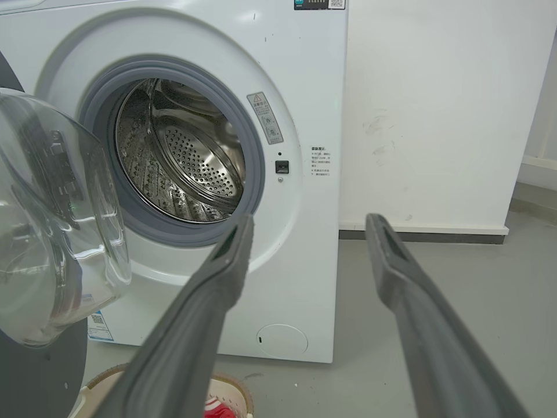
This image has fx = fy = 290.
How far away does the spot at (456, 199) sit from the point where this was shot?
1.022 metres.
Between the spot at (509, 346) and the white wall located at (428, 116), how far is it?
0.718 metres.
Okay, the spot at (546, 260) versus the spot at (135, 276): which one's closer to the camera?
The spot at (135, 276).
Distance, the spot at (135, 276) to the spot at (517, 48)?
1.226 metres.
Is the white wall located at (428, 116) nearer than 0.4 metres to the camera or not? (Y/N)
N.
quick q: the spot at (517, 48) under 1.5 metres from the cam? (Y/N)
Y.
